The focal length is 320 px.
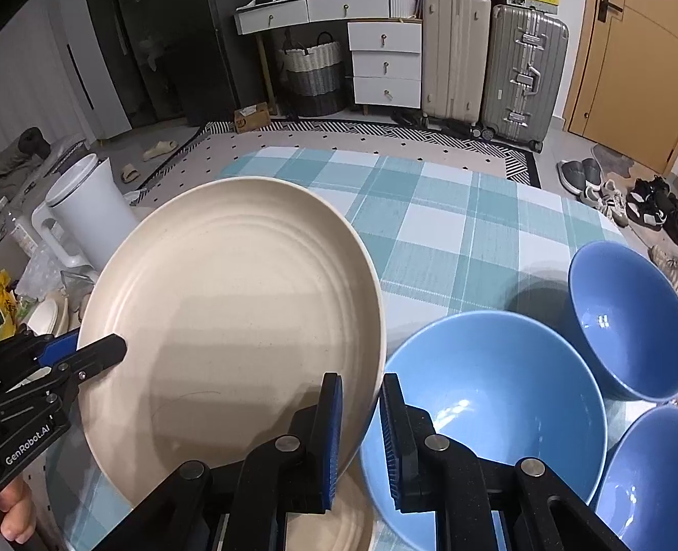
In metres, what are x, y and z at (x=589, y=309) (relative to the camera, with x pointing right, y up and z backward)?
(0.282, -0.031, -0.270)

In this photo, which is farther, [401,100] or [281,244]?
[401,100]

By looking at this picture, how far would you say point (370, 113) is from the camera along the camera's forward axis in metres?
1.805

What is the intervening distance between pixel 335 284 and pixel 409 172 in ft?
1.314

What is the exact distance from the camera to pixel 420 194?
17.57 inches

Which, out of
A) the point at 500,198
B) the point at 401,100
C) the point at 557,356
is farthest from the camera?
the point at 401,100

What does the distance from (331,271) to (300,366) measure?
45 millimetres

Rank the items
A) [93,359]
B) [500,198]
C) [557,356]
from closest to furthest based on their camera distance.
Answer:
[93,359] → [557,356] → [500,198]

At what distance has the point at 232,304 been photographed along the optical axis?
145 millimetres

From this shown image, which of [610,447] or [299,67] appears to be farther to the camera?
[299,67]

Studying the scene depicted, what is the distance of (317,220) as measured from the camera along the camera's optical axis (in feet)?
0.483

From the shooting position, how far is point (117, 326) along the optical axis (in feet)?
0.458

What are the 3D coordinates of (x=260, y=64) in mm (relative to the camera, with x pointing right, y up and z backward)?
(-602, 1587, -1912)

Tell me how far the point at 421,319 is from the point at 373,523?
203 millimetres

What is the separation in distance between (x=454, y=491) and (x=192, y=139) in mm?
2528

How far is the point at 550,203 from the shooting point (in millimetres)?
423

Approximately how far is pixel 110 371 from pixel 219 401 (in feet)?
0.225

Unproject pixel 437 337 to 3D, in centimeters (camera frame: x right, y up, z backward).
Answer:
(7.0, -4.4, -21.3)

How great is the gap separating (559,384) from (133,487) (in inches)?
11.41

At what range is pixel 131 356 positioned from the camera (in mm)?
137

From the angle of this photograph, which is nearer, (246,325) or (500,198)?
(246,325)

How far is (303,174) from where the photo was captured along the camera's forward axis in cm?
49.8

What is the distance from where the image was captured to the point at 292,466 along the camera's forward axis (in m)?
0.065
